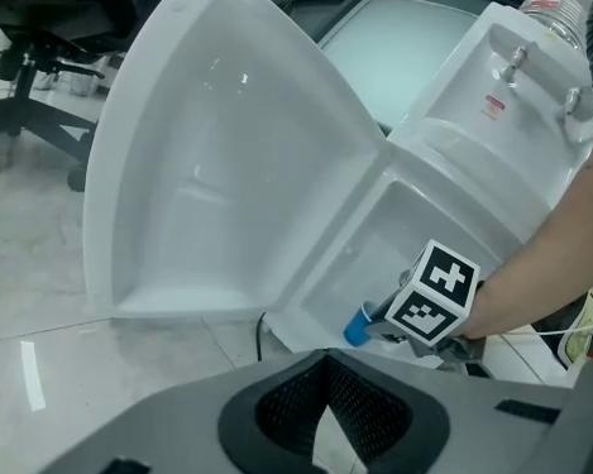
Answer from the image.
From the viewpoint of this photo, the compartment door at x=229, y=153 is 7.1 inches away.
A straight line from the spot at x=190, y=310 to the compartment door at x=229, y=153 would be 7.9 inches long.
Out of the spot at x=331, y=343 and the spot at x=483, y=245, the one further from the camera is the spot at x=331, y=343.
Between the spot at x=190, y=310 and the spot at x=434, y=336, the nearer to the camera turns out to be the spot at x=434, y=336.
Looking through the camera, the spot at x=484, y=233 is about 7.4 inches away.
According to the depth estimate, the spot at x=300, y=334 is 13.2 inches from the camera.
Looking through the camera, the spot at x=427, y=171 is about 8.3 inches away.
